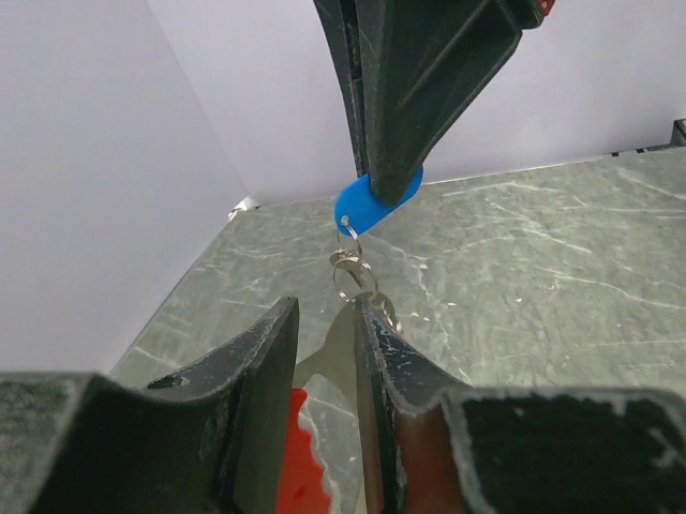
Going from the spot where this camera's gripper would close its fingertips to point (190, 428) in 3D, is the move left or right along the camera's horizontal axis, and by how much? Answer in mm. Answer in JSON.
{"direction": "left", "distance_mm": 19}

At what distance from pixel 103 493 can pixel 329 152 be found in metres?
0.73

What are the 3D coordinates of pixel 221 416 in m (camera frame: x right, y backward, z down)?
(-0.018, -0.061, 0.023)

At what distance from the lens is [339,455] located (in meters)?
0.36

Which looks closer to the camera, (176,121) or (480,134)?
(480,134)

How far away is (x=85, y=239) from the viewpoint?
0.55 metres

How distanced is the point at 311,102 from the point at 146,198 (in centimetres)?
30.1

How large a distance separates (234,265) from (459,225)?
34.4cm

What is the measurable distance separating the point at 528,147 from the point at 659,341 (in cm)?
37.5

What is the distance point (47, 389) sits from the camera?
35 millimetres

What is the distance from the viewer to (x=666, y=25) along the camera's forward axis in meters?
0.50

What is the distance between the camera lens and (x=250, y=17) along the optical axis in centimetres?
62.1

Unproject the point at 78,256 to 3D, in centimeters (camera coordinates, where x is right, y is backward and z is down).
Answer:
(-34.1, -53.9, -0.4)

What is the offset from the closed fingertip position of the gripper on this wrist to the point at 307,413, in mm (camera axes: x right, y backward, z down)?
(-35, -252, 129)

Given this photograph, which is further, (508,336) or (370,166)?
(508,336)

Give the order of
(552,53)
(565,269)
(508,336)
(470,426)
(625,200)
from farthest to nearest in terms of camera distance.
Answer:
(552,53) > (625,200) > (565,269) > (508,336) > (470,426)

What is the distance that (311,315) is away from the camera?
20.02 inches

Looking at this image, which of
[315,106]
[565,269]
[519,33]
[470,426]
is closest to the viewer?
[470,426]

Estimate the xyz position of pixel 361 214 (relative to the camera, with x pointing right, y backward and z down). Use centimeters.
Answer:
(0.8, -16.8, -1.8)

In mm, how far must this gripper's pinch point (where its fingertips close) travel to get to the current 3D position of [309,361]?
319

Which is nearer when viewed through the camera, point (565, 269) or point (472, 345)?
point (472, 345)

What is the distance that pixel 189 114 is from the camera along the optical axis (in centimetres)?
72.3

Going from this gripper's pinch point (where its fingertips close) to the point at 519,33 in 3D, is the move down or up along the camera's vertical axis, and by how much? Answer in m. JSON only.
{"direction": "up", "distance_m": 0.102}

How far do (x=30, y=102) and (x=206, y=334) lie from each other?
0.35 metres

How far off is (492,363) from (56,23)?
64.4 centimetres

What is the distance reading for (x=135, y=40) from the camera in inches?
24.64

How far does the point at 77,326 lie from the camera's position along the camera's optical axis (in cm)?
53.6
